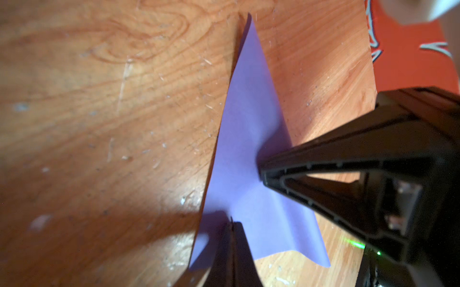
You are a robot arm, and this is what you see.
The paper at pixel x=246, y=118: nearer than 0.1 m to the end effector's fingertips?

Yes.

